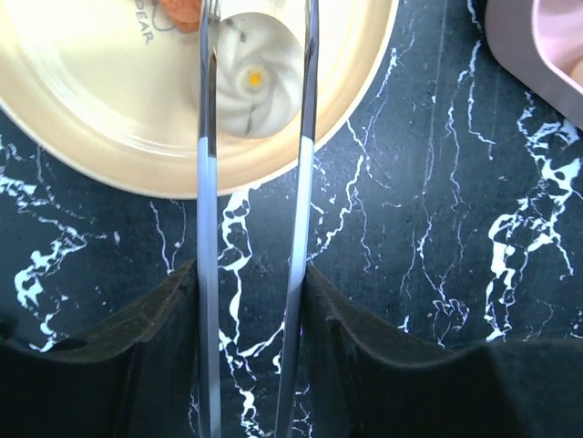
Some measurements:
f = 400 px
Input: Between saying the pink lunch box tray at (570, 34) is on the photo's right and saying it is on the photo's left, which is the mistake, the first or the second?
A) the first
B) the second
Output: B) the second
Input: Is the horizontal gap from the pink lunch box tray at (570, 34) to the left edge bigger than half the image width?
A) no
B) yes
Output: B) yes
